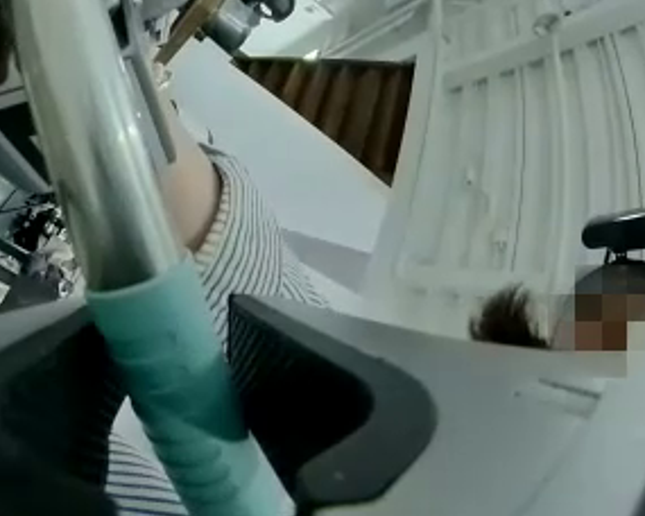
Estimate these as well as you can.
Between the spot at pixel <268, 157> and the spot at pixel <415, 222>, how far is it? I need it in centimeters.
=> Estimated: 123.9cm.
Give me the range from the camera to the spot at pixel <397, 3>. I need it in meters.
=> Somewhere near 3.325m.
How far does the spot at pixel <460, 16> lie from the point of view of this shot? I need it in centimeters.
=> The camera is 287.2cm from the spot at pixel <460, 16>.
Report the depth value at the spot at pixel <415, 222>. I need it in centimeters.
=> Close to 272.6cm.
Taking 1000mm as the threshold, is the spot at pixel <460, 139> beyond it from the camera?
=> Yes
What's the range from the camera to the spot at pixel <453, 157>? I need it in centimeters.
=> Roughly 273.6cm.
